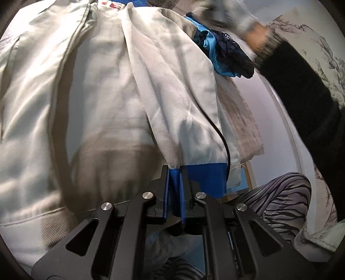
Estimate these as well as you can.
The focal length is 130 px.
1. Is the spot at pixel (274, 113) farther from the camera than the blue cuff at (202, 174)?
Yes.
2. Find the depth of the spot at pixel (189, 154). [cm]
Approximately 12.8 centimeters.
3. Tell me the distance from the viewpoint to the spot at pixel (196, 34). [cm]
Approximately 36.4 centimeters.
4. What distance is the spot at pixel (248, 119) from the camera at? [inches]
Approximately 18.2 inches.
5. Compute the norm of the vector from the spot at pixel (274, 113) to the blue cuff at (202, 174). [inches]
Approximately 42.8 inches.
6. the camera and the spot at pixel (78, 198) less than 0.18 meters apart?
Yes.
